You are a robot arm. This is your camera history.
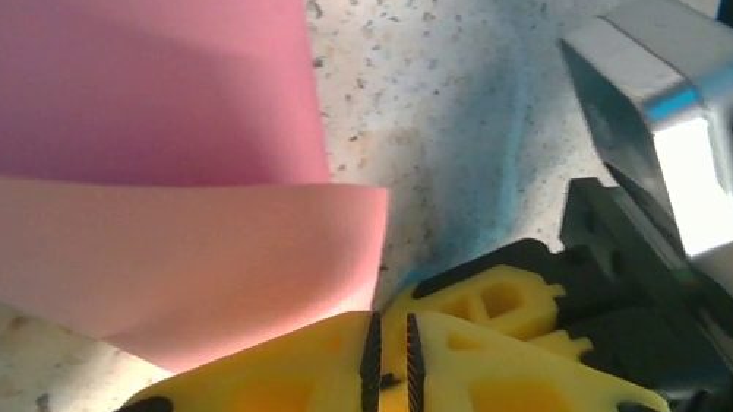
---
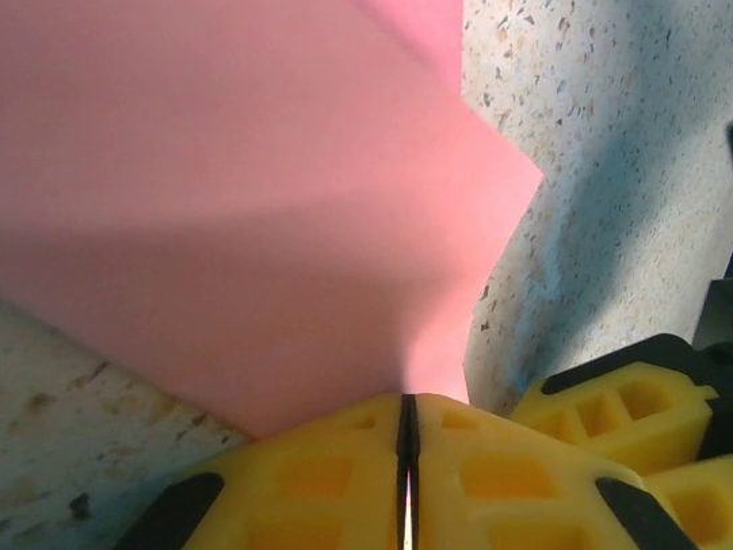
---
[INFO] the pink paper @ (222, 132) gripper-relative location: left by 0.7 in; up by 2.2 in; back by 0.6 in
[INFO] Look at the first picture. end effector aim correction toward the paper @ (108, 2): left by 1.5 in; up by 2.1 in
